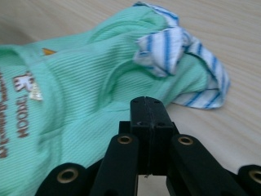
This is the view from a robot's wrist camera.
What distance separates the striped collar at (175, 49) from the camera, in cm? 13.0 centimeters
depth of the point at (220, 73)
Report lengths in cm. 15.8 centimeters
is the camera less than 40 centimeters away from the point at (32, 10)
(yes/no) yes
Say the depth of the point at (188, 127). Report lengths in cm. 14.9 centimeters
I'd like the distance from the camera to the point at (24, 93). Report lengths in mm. 167 millimeters
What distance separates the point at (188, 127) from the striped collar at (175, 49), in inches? 2.6 inches
